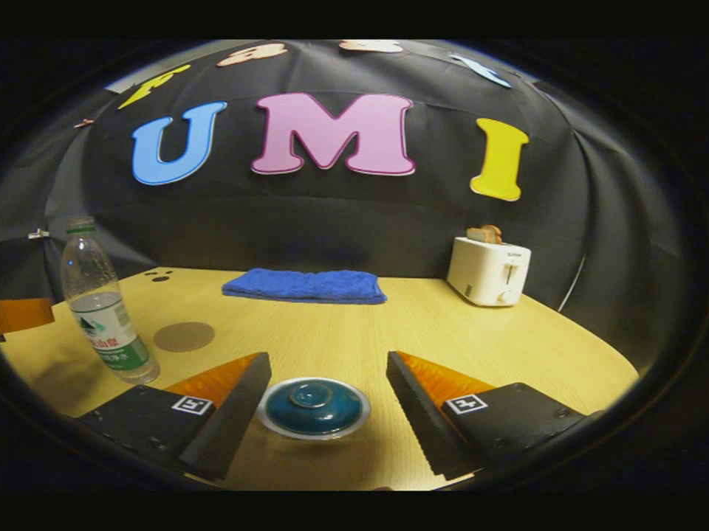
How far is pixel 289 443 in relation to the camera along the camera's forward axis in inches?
4.31

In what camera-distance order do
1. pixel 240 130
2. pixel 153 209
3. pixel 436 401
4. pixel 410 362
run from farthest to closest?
pixel 153 209
pixel 240 130
pixel 410 362
pixel 436 401

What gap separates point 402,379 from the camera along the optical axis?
0.108 m

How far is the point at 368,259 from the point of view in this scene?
59.2 cm

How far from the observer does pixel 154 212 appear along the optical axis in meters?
0.462

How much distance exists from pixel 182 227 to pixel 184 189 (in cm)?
13.5

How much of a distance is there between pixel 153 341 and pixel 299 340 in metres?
0.233

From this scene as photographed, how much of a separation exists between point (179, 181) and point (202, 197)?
10.9 cm

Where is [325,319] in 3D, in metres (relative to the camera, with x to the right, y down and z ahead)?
(-0.046, 0.099, 0.351)

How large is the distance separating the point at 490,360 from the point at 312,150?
22.10 inches

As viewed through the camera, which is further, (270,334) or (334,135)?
(334,135)

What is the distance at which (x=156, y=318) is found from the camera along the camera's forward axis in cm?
26.3

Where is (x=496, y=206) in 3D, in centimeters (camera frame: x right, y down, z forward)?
(42.6, -20.7, 52.3)

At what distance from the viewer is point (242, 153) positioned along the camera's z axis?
1.381 feet

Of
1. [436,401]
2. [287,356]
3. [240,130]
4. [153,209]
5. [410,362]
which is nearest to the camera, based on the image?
[436,401]

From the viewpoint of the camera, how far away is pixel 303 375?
0.209 m

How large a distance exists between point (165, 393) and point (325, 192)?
51.8 cm

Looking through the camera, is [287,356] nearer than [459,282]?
Yes

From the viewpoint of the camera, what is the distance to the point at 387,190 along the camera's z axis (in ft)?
1.658

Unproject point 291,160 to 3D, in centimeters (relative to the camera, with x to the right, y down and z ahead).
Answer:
(-13.6, -28.1, 44.7)

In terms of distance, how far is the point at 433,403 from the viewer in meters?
0.075

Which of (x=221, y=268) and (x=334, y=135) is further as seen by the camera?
(x=221, y=268)

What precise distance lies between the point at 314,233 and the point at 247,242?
18.8 cm
